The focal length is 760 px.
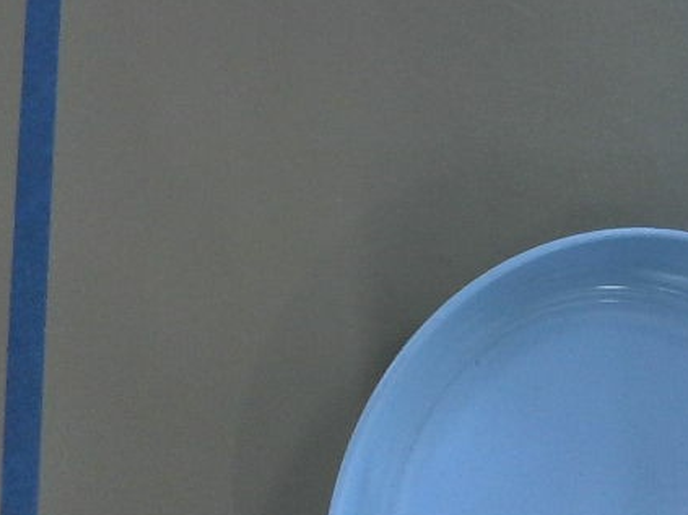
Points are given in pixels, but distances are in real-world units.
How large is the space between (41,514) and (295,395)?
3.11 inches

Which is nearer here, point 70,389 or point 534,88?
point 70,389

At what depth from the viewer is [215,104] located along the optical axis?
23.9 centimetres

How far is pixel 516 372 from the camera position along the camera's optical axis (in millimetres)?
242

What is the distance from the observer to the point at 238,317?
0.770ft

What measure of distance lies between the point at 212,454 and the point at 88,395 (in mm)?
40

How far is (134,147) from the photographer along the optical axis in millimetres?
234

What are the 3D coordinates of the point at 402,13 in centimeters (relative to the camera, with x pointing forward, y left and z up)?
(25.1, -2.0, 8.2)

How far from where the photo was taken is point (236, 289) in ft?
0.772

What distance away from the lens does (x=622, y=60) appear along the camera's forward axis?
26.3 cm

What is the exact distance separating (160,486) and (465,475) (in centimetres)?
9.3

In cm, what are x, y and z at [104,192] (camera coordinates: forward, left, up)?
(23.1, 7.2, 2.0)

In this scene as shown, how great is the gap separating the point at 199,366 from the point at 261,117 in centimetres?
8.0

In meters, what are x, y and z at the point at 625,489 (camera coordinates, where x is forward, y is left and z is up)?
(0.245, -0.091, -0.076)

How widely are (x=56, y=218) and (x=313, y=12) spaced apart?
0.104 metres

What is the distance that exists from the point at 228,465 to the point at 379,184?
0.099 meters

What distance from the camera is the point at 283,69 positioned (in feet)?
0.797

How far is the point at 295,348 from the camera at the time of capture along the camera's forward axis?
23.7 cm

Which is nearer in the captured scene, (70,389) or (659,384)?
(70,389)

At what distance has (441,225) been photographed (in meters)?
0.247
